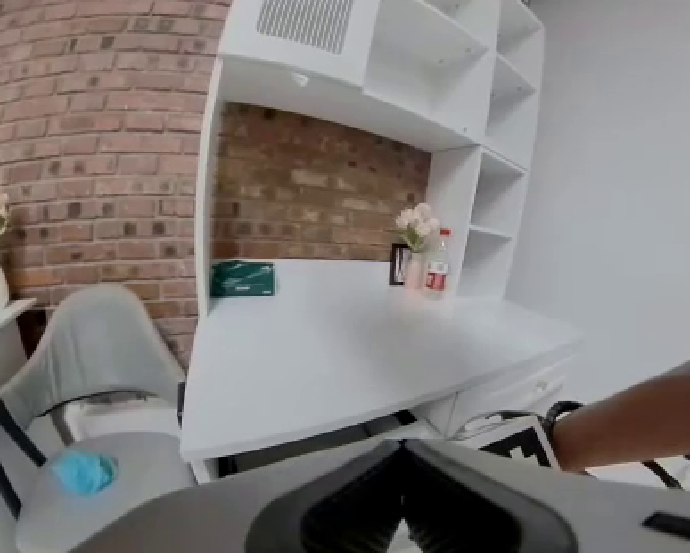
Measured from the camera, the white desk at 348,352 is 18 inches away.
When the spot at pixel 216,266 and the spot at pixel 380,184 are compared by camera distance, the farther is the spot at pixel 380,184.
The plain white wall at 633,147 sits 26 inches from the camera.
From the viewpoint of this photo, the spot at pixel 567,459 is 5 inches away.
From the viewpoint of this photo, the spot at pixel 583,102 is 32 inches away.
Taking the spot at pixel 546,377 as the reference, the spot at pixel 423,197 is farther away by 20 inches.
